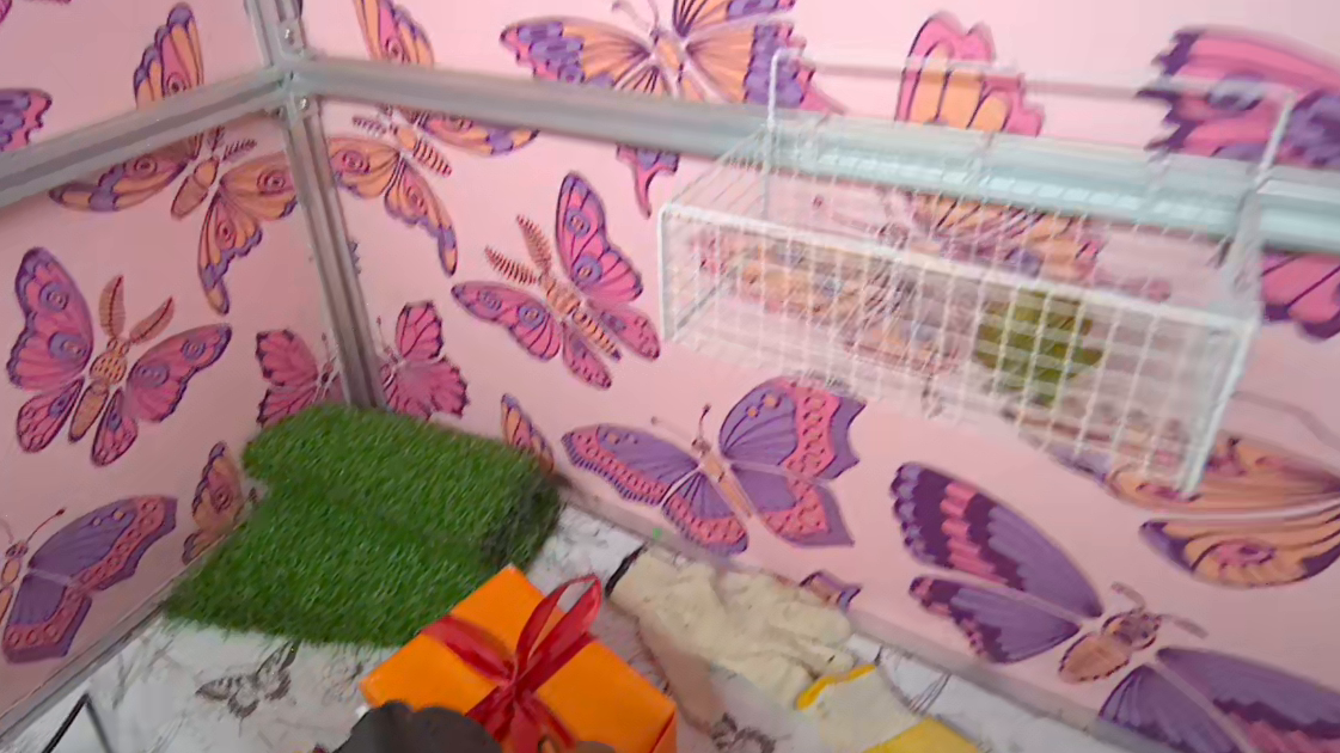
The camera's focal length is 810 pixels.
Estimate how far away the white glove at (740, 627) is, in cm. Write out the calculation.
Actual span: about 13.3 cm
Edges: (700, 564), (789, 705)
Apparent span = sqrt((789 - 700)^2 + (705 - 564)^2) = 167 px
Distance = focal length * actual span / apparent span = 810 * 13.3 / 167 = 64.5 cm
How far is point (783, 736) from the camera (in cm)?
62.2
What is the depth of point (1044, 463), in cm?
57.6
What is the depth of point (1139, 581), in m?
0.57
